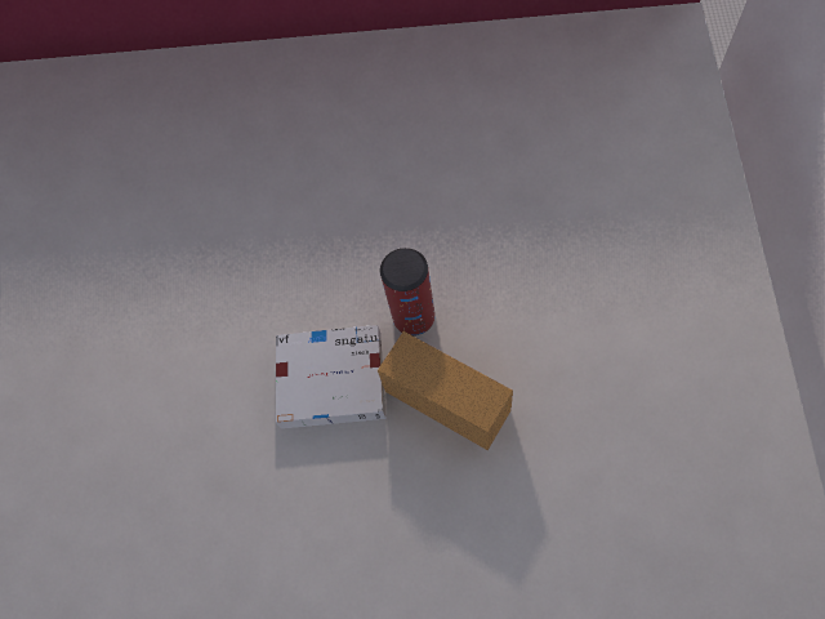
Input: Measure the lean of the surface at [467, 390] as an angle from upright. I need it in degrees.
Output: about 90 deg
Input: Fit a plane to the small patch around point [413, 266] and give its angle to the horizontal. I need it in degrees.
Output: about 0 deg
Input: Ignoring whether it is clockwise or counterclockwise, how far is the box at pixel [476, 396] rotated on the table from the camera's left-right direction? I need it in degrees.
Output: about 32 deg
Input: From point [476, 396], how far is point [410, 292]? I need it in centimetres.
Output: about 13.3cm
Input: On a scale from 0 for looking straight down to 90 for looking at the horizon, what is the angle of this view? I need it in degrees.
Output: about 25 deg
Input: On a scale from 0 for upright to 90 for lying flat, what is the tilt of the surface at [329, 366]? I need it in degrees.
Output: about 90 deg
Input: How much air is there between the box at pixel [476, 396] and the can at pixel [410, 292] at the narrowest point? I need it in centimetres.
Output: about 2.4cm
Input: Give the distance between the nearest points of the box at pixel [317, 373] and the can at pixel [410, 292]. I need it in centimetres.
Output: about 1.9cm
